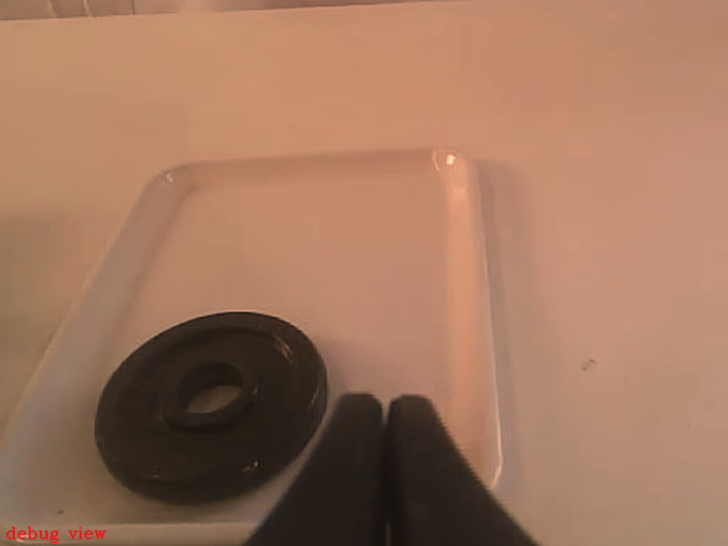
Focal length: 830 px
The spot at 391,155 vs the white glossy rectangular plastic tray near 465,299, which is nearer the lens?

the white glossy rectangular plastic tray near 465,299

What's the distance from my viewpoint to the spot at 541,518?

0.291 metres

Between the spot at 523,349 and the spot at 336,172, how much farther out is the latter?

0.118 metres

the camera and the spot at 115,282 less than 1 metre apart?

yes

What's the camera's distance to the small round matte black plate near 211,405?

0.346 metres

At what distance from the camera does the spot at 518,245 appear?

0.401 metres

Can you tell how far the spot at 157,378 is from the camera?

0.346 metres

